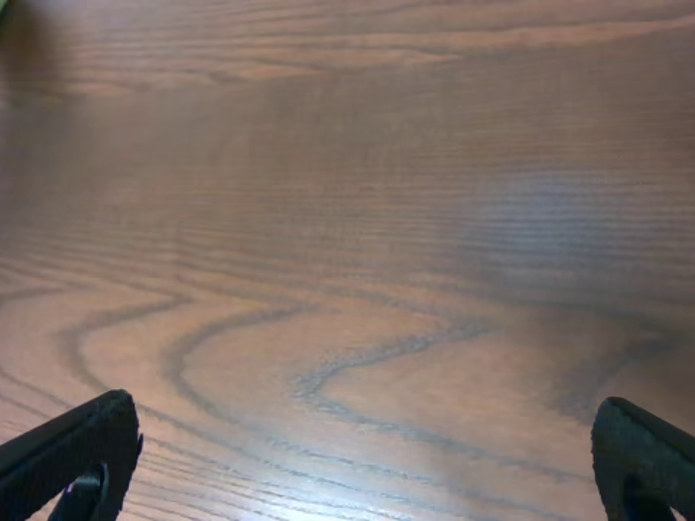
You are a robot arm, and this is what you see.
[request] For the log: distance between point (196, 403) and point (387, 200), in cm? Tell me briefly.
[reply] About 17.1 centimeters apart.
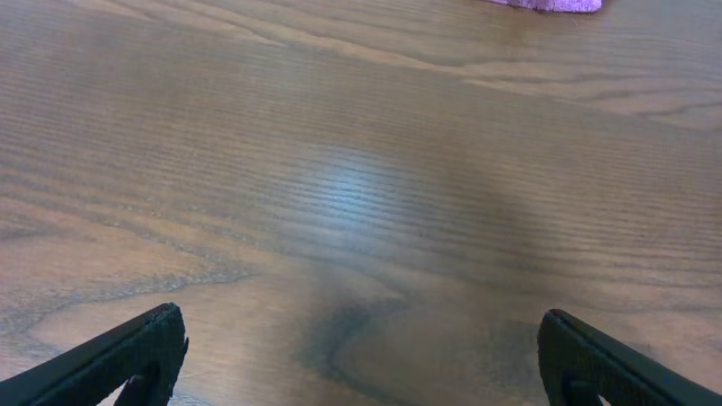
[request] For the log: distance between point (469, 350) and point (327, 142), in cm? Tell me briefly.
[reply] About 14.8 centimeters apart.
